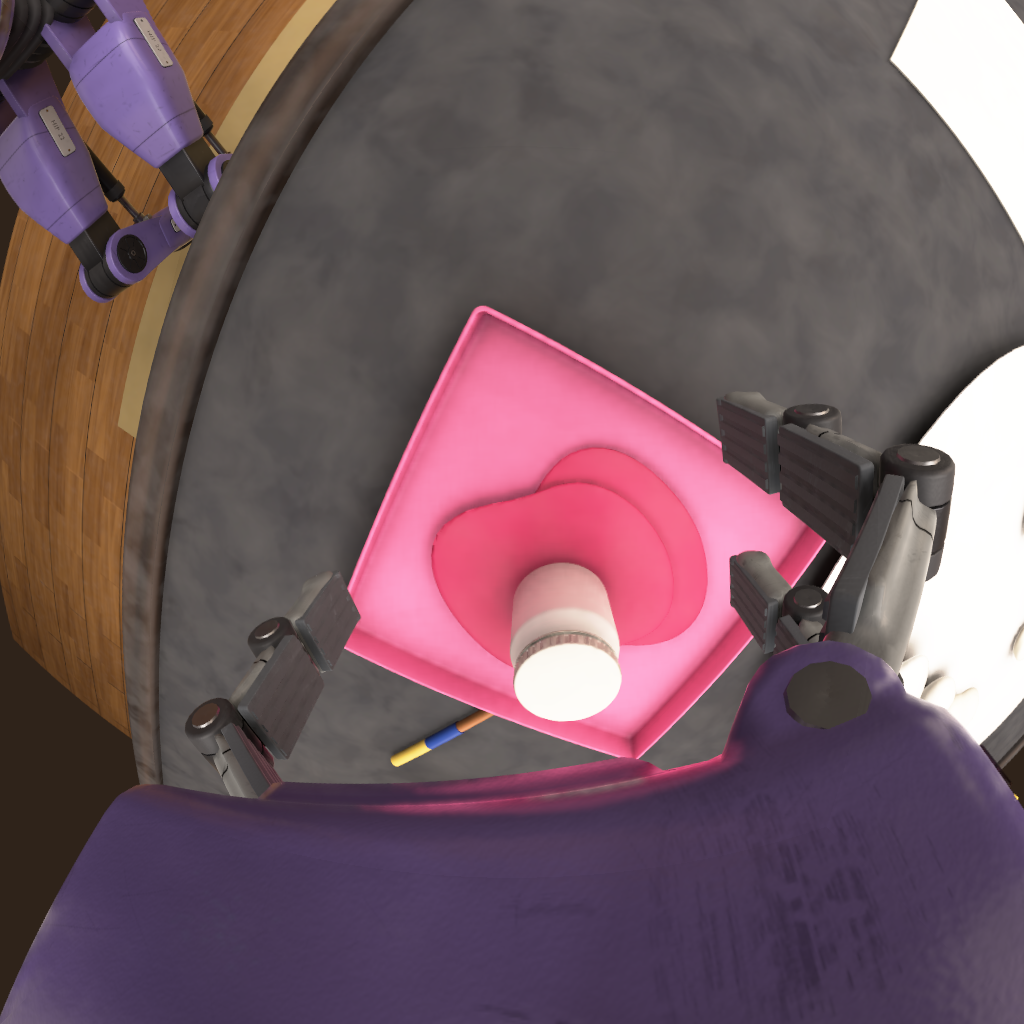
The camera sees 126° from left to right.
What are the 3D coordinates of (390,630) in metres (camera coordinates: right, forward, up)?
(-0.088, 0.323, -0.086)

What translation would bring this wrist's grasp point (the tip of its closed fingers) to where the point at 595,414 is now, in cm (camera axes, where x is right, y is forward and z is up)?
(4.2, 11.6, 7.0)

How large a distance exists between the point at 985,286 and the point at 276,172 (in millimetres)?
527

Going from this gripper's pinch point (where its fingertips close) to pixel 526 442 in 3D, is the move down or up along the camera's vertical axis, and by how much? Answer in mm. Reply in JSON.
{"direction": "up", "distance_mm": 54}

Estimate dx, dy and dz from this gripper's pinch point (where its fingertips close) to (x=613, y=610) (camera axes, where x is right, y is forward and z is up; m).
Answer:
(0.060, 0.149, -0.051)

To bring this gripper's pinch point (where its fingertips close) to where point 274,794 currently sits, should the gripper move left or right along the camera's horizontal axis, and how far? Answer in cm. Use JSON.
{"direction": "left", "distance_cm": 3.3}

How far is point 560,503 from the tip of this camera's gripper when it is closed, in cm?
12.7

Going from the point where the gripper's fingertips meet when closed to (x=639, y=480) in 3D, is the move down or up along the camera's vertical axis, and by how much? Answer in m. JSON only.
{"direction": "up", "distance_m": 0.032}

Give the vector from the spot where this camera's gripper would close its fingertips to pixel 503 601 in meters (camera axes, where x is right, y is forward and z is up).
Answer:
(-0.012, 0.150, -0.044)

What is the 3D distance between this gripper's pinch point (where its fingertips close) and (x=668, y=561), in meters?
0.17

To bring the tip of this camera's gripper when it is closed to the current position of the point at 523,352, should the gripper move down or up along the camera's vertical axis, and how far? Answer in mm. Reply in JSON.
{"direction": "up", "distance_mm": 103}

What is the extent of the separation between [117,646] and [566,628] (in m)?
2.08

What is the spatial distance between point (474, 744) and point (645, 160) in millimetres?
464

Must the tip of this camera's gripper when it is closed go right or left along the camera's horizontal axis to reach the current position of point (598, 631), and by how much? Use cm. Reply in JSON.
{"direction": "right", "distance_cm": 3.7}

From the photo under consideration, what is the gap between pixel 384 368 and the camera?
0.26 meters

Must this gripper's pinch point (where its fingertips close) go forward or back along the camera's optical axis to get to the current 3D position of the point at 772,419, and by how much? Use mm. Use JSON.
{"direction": "back", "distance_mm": 50}

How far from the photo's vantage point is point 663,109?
0.19 metres

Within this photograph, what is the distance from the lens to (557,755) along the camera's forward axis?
0.39 metres

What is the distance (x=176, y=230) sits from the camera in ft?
1.77

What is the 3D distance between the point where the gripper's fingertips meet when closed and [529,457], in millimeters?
135
